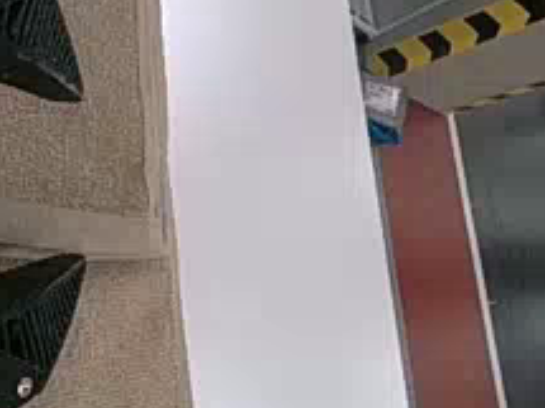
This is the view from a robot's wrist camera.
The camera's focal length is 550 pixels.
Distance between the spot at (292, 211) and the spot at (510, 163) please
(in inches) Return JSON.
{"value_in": 149.6}
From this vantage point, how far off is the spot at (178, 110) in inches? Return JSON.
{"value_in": 12.0}
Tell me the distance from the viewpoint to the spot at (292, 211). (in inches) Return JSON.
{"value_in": 14.4}
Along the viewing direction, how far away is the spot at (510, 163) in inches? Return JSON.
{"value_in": 148.9}
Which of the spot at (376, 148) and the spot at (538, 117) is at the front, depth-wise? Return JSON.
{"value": "spot at (376, 148)"}
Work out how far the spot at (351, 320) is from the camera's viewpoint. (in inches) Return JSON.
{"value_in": 15.4}
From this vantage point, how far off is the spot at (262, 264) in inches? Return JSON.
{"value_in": 13.1}
